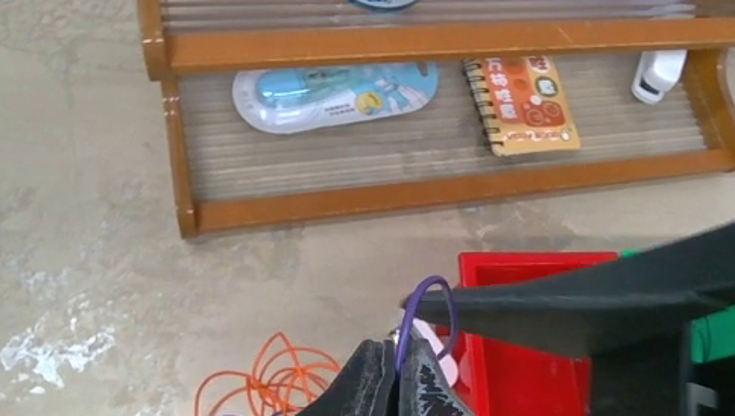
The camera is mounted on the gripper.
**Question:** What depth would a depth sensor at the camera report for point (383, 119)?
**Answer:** 55.0 cm

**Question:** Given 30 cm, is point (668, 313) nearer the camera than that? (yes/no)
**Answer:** yes

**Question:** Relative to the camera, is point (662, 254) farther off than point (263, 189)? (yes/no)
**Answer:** no

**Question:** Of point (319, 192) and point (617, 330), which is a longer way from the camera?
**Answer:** point (319, 192)

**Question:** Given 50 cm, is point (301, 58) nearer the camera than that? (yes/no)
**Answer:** yes

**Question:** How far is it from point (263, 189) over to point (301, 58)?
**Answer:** 15.3 cm

